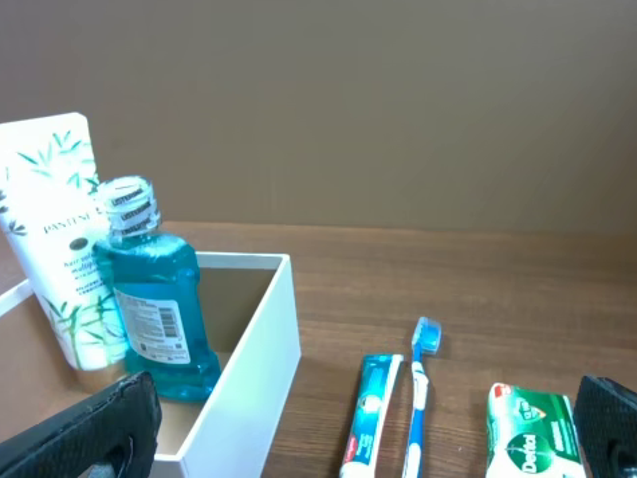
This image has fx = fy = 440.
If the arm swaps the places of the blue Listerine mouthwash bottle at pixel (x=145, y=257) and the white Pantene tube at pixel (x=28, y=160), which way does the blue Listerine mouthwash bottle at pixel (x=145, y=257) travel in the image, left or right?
Left
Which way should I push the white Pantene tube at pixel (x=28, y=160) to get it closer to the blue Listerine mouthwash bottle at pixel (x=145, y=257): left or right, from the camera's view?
Right
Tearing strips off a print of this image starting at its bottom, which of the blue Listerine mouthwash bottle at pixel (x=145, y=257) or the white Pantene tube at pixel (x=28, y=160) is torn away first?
The blue Listerine mouthwash bottle
